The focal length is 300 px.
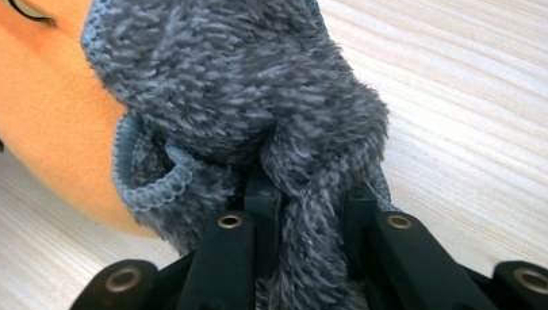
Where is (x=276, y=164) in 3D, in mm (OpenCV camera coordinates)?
(1, 2, 78)

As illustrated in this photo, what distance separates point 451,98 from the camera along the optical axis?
0.178 metres

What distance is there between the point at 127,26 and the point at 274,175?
0.051 meters

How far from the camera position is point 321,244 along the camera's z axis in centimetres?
7.5

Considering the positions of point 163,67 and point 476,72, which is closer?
point 163,67

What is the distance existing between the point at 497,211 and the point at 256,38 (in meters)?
0.162

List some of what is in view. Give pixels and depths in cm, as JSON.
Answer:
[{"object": "fuzzy grey cloth", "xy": [237, 88], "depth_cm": 7.1}]

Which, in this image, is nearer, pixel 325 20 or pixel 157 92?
pixel 157 92

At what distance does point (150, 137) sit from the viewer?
0.083 m

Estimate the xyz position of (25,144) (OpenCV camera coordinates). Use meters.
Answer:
(-0.085, -0.004, 0.099)

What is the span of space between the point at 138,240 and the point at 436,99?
0.641 feet

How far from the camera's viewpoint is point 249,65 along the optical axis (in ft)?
0.240

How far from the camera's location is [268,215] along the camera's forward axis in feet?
0.251

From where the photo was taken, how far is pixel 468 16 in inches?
7.59

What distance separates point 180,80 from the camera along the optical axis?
0.070m

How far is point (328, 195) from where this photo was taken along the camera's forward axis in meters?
0.076

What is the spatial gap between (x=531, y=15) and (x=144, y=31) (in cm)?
23.8

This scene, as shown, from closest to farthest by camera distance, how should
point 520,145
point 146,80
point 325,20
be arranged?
point 146,80, point 520,145, point 325,20
